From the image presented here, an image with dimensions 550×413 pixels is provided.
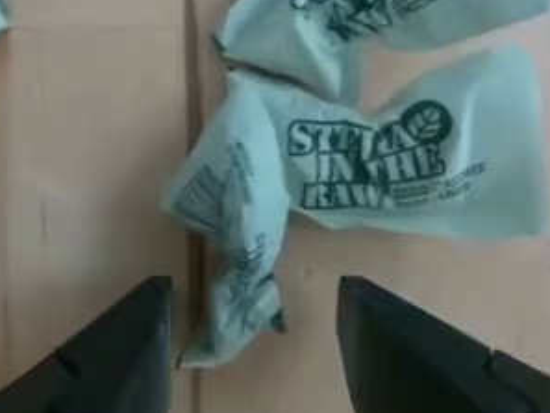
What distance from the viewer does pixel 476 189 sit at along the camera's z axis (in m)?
0.11

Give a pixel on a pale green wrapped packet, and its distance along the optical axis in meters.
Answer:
(365, 154), 0.110 meters

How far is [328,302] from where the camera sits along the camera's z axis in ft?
0.38

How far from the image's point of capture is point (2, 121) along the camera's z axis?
0.348ft

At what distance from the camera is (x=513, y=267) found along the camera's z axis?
126mm

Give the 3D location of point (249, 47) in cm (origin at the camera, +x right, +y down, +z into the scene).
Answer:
(-0.5, -2.9, 11.1)

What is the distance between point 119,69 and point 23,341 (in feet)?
0.17

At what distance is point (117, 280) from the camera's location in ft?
0.36

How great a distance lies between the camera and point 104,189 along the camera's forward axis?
0.11m

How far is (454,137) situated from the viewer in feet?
0.36

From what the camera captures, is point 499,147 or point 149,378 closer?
point 149,378

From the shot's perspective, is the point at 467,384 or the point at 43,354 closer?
the point at 467,384

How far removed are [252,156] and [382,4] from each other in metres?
0.04

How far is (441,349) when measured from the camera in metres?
0.08

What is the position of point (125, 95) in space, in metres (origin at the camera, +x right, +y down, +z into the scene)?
(-0.028, -0.021, 0.111)

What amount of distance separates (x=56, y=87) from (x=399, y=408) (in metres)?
0.08
